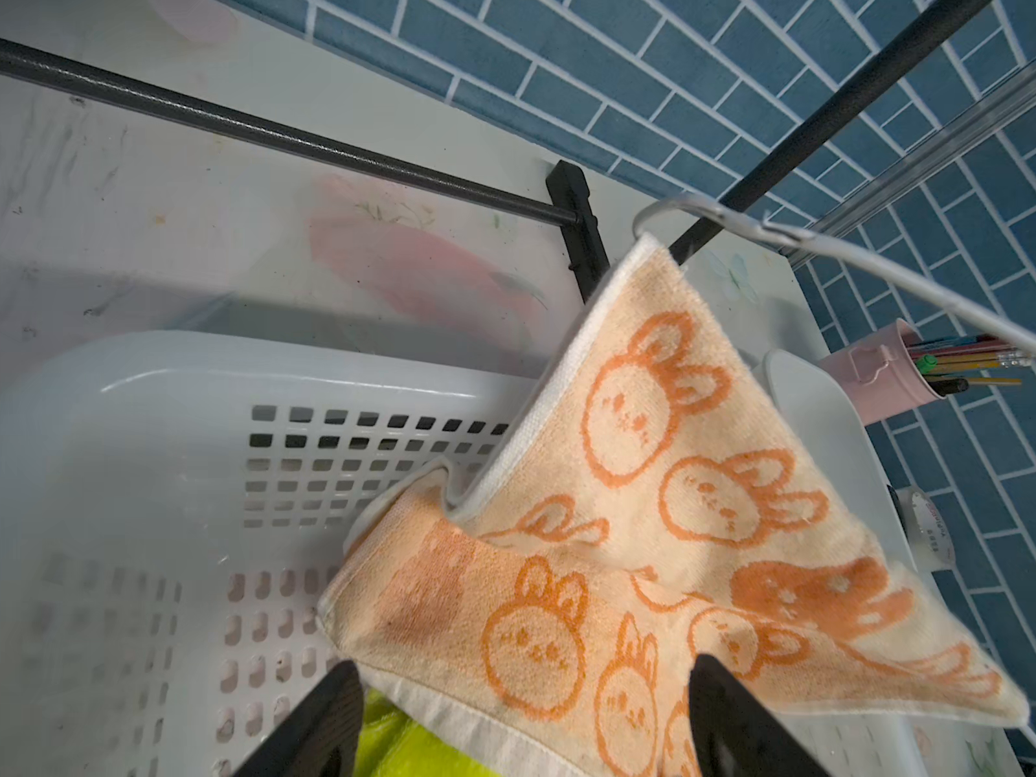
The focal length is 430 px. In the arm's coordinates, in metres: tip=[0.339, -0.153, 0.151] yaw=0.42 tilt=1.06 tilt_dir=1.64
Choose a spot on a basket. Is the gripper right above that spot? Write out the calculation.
Basket: at (161, 484)
Where the gripper would land: (401, 665)
Gap right in the image ≈ -0.084 m
Gap up in the image ≈ 0.044 m
Image right, in the arm's axes = (cos(yaw), sin(yaw)) = (cos(0.42), sin(0.42)) = (0.913, 0.408)
Image up, in the arm's axes = (-sin(yaw), cos(yaw)) = (-0.408, 0.913)
Move = gap right × image right + gap up × image up = -0.084 × (0.913, 0.408) + 0.044 × (-0.408, 0.913) = (-0.095, 0.006) m
Goal = tip + move = (0.339, -0.153) + (-0.095, 0.006) = (0.244, -0.147) m
Length of the move = √((-0.095)² + 0.006²) = 0.095 m
Lined up (within 0.02 m)? 0.095 ≥ 0.02, so no
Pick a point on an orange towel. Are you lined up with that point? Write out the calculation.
Orange towel: at (653, 535)
Where the gripper would land: (401, 665)
Gap right in the image ≈ 0.091 m
Gap up in the image ≈ 0.047 m
Image right, in the arm's axes = (cos(yaw), sin(yaw)) = (cos(0.42), sin(0.42)) = (0.913, 0.408)
Image up, in the arm's axes = (-sin(yaw), cos(yaw)) = (-0.408, 0.913)
Move = gap right × image right + gap up × image up = 0.091 × (0.913, 0.408) + 0.047 × (-0.408, 0.913) = (0.064, 0.080) m
Goal = tip + move = (0.339, -0.153) + (0.064, 0.080) = (0.403, -0.073) m
Length of the move = √(0.064² + 0.080²) = 0.102 m
Lined up (within 0.02 m)? 0.102 ≥ 0.02, so no
